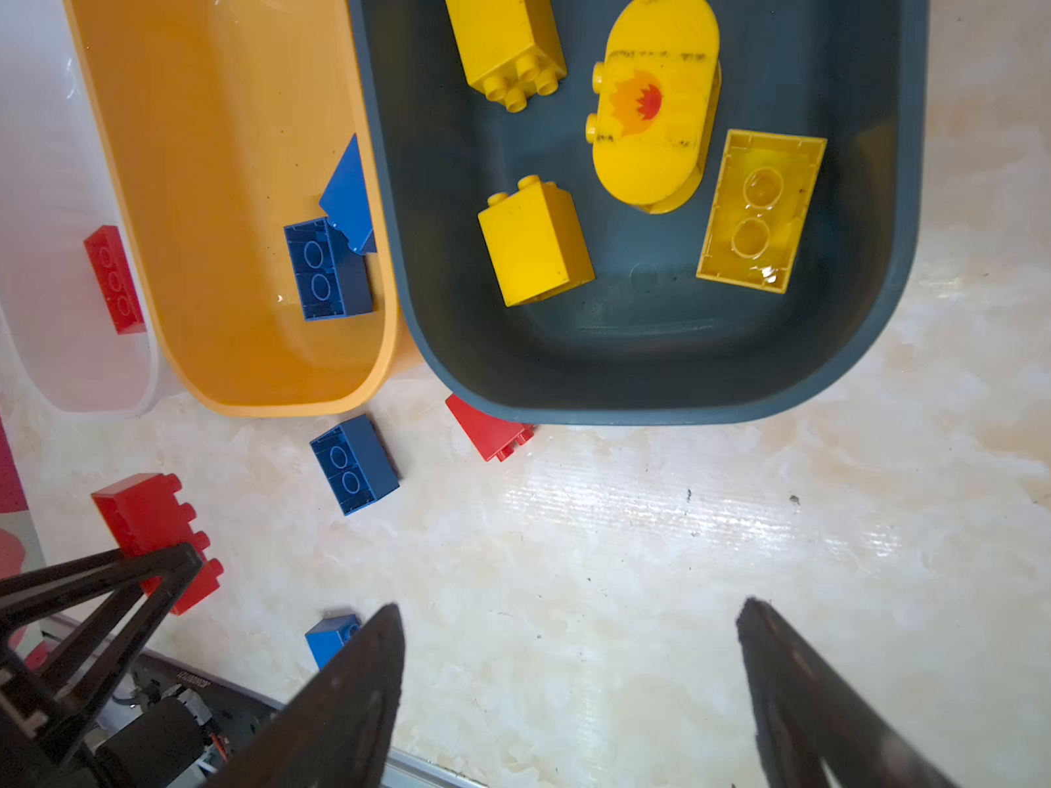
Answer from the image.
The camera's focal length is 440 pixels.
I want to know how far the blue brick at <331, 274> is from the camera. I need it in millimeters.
241 millimeters

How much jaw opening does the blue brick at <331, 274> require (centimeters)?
3.9 centimeters

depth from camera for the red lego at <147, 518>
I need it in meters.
0.213 meters

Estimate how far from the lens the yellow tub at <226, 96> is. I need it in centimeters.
25.7 centimeters

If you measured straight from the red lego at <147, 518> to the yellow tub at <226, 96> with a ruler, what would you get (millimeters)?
221 millimeters

